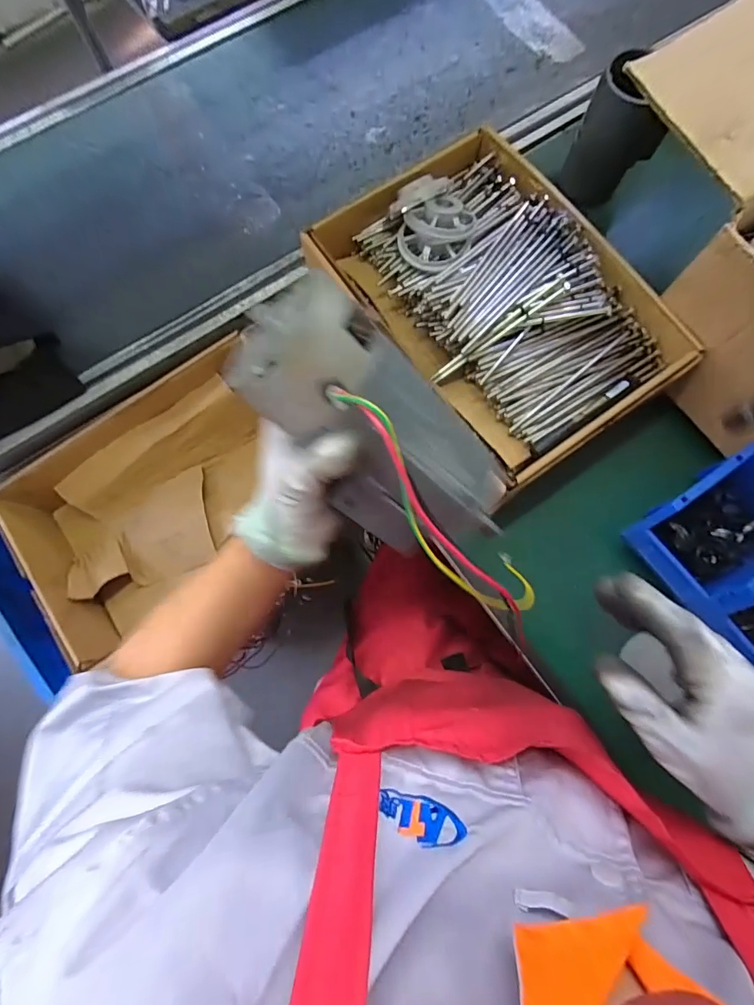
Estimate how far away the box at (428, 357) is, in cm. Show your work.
Edge pixels: (391, 179), (611, 427)
Actual size ~ 38.0 cm
Size in the image = sqrt((611 - 391)**2 + (427 - 179)**2) = 332 px
Focal length ~ 440 px
Distance = focal length * actual size / size in the image = 440 * 38.0 / 332 = 50.4 cm
